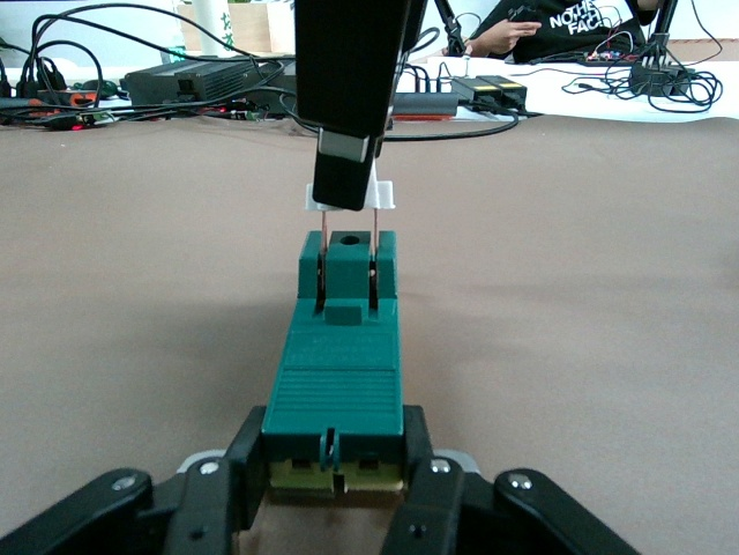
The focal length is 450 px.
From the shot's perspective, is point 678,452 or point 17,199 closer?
point 678,452

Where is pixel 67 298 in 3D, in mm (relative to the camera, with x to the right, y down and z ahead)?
(-172, 9, 249)

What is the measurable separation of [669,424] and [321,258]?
0.495ft

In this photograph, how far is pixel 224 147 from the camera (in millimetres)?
501

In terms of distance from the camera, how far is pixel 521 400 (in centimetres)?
18.1

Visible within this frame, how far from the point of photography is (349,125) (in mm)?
147

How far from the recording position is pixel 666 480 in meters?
0.150

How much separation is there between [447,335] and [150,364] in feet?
0.454

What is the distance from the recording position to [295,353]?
16.2cm

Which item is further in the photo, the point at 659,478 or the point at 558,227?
the point at 558,227

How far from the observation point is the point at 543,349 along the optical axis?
0.206 metres

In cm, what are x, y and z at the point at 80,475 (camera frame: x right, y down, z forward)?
(-10.2, 6.8, 15.5)

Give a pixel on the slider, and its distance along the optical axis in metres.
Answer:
(383,197), 0.202 metres

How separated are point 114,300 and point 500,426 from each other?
0.696 ft

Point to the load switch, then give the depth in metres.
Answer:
(335, 370), 0.155 metres

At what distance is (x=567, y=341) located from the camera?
211 millimetres

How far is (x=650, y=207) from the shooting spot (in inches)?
13.49

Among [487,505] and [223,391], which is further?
[223,391]

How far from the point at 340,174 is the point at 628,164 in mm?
379
